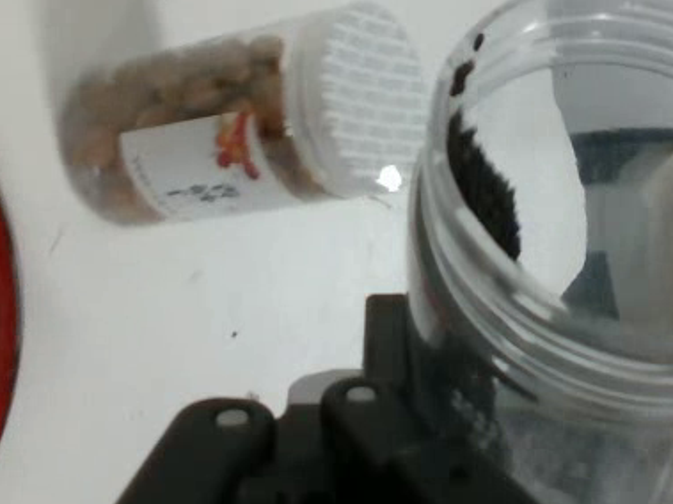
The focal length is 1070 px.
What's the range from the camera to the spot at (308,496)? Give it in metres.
It's about 0.140m away.
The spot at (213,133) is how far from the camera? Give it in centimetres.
35.2cm, roughly.
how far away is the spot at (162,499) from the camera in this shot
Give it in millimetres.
Approximately 122mm.
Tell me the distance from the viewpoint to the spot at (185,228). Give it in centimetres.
44.3cm.
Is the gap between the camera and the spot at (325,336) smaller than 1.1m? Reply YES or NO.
YES
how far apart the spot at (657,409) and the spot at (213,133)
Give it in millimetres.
It's about 229mm.
